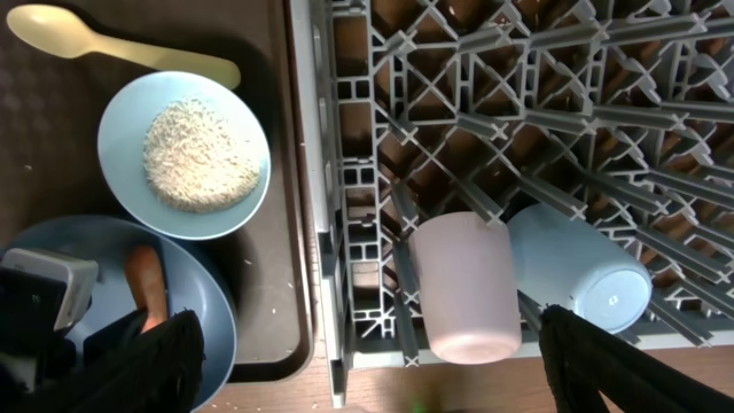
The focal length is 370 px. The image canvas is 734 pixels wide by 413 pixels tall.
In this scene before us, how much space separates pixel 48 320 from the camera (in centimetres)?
21.4

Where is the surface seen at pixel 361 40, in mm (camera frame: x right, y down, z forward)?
(-1, -122, 276)

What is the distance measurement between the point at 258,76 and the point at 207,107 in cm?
4.6

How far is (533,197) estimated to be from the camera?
0.911ft

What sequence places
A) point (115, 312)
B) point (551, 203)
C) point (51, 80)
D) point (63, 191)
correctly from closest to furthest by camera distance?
point (551, 203)
point (51, 80)
point (63, 191)
point (115, 312)

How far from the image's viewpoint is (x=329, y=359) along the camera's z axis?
0.839 ft

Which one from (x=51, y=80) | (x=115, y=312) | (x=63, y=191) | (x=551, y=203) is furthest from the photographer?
(x=115, y=312)

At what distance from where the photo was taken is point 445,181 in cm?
31.6

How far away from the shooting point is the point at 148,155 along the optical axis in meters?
0.288

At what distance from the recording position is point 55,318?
0.215m

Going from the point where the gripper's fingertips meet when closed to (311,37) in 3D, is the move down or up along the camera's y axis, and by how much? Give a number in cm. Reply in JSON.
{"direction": "up", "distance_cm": 12.1}

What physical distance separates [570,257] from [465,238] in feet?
0.221

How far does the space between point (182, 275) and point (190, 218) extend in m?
0.070

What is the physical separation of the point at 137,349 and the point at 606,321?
26.1 centimetres

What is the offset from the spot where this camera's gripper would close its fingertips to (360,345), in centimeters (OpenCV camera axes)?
(-0.2, 9.7, 25.1)

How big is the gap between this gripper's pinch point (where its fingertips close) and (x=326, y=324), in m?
0.159

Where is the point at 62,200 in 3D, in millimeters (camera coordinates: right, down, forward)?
(-256, -4, 314)

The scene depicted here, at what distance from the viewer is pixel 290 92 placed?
0.291m

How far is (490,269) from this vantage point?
24.0 centimetres

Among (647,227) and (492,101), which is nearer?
(492,101)

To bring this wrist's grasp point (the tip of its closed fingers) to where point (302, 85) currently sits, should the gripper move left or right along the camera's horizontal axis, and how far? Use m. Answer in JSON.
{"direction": "left", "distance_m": 0.032}

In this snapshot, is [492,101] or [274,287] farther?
[274,287]

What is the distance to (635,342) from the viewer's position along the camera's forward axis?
333mm

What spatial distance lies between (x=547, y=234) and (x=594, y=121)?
10.1cm

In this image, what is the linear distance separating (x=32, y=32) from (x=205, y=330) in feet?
0.889

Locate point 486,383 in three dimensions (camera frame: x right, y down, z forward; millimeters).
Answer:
(131, 191, 393)
